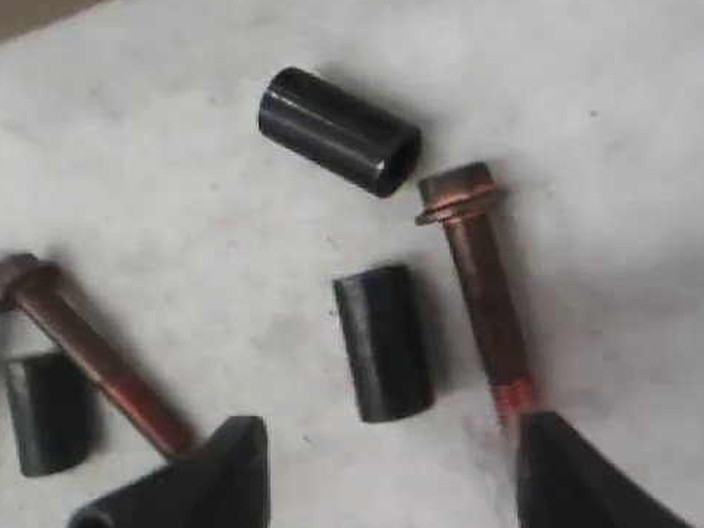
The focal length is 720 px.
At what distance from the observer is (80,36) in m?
0.204

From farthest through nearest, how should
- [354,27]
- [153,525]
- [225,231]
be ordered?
[225,231], [354,27], [153,525]

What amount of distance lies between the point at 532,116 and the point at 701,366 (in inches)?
2.49

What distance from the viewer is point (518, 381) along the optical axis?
0.154 metres

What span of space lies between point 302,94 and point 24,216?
0.106 metres

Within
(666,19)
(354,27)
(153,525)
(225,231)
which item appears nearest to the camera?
(153,525)

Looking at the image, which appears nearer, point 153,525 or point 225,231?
point 153,525

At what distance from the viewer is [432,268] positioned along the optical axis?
0.553 feet

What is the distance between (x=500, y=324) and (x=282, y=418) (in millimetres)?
67

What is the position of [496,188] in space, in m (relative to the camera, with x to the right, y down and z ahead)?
(0.031, -0.016, 0.152)

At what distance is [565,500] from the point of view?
0.094 metres

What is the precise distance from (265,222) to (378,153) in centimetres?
4.4

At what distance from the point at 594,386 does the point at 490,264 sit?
0.036 metres

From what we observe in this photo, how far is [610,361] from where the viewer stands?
0.154m

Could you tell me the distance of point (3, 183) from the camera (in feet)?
0.728

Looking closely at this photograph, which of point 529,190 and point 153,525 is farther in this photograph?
point 529,190

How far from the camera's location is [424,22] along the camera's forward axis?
0.162m

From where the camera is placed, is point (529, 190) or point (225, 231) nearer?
point (529, 190)

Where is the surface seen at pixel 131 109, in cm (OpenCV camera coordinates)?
(-5.9, -4.2, 19.9)

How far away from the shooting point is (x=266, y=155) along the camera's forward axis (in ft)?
0.602

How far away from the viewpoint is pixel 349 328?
164mm

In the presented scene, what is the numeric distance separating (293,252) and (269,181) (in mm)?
19

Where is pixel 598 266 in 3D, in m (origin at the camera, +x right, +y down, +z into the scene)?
(0.053, 0.001, 0.153)
